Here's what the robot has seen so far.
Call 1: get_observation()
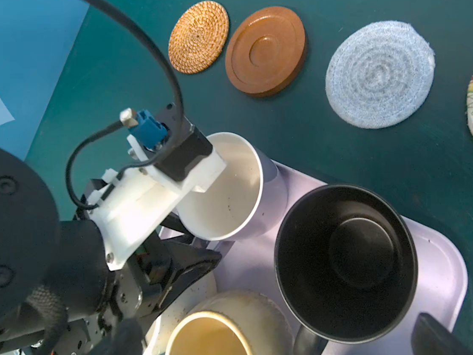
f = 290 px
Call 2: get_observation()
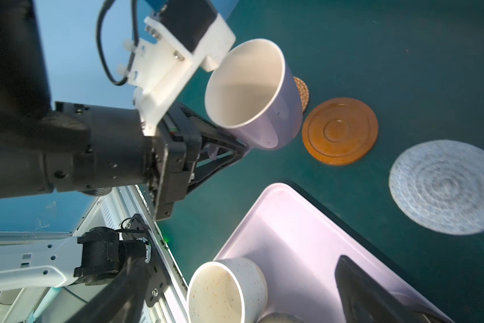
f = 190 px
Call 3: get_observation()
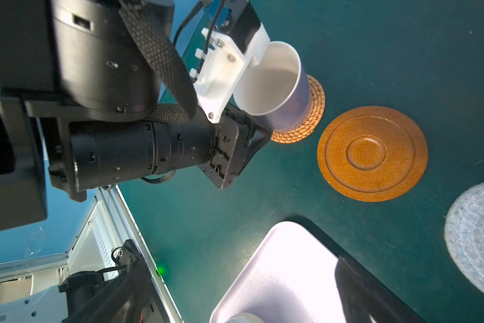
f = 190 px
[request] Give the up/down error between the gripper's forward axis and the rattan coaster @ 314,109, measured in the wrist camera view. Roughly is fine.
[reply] up by 2 centimeters
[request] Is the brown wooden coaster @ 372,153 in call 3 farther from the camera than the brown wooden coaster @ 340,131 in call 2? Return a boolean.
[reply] false
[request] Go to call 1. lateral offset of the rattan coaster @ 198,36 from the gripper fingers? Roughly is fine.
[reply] left by 10 centimeters
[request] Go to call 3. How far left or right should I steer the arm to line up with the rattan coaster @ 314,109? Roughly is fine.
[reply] right by 12 centimeters
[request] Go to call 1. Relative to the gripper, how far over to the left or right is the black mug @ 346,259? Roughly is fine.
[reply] right by 7 centimeters
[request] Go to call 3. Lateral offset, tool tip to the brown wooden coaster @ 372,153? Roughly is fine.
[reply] right by 17 centimeters
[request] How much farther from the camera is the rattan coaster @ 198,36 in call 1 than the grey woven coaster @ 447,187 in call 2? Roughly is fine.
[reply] 18 centimeters
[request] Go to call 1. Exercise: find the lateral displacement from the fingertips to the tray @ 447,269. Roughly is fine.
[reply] right by 15 centimeters
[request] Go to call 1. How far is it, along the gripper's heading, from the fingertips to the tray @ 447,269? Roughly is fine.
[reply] about 11 centimeters
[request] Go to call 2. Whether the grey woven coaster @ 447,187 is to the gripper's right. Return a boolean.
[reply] true
